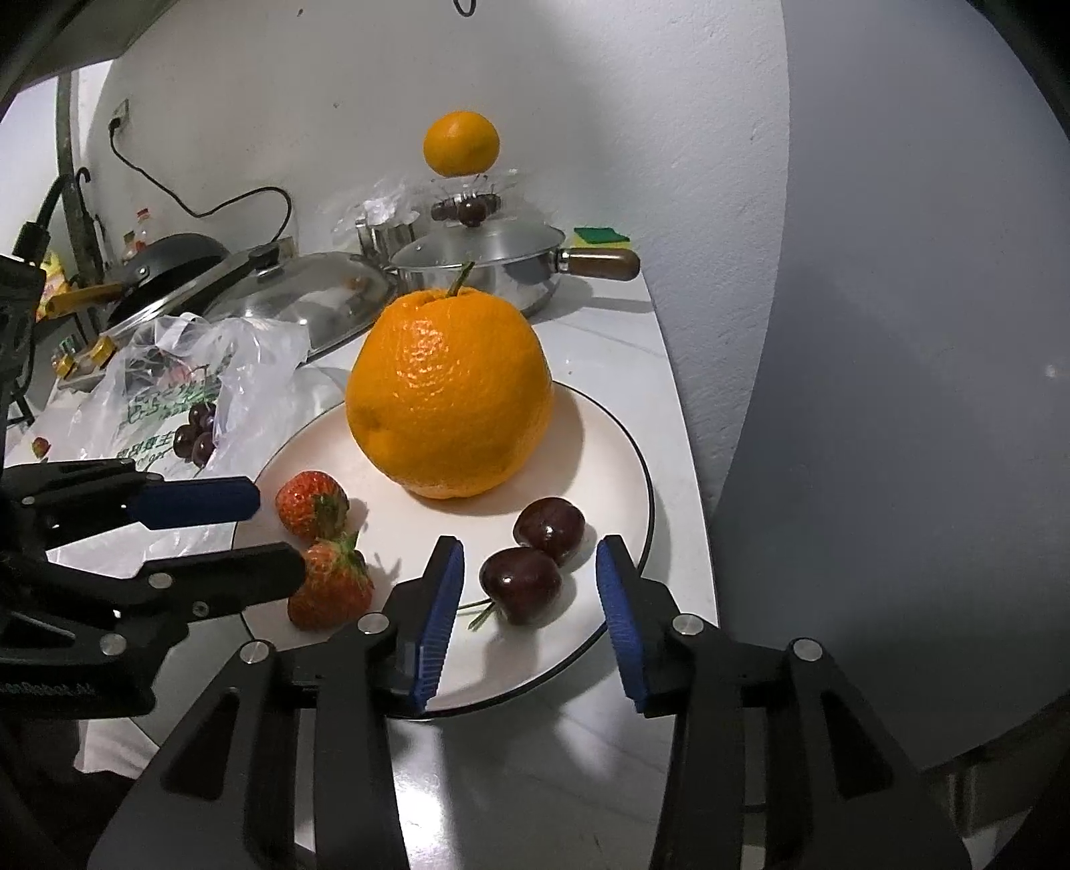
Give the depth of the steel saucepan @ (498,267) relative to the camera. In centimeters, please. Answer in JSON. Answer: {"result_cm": 30.8}
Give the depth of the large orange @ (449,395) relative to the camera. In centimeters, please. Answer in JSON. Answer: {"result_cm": 14.4}
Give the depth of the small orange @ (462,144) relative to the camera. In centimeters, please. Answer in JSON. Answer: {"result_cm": 38.6}
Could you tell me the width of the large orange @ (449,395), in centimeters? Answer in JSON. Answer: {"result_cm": 8.4}
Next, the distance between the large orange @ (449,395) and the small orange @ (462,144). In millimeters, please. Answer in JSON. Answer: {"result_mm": 409}
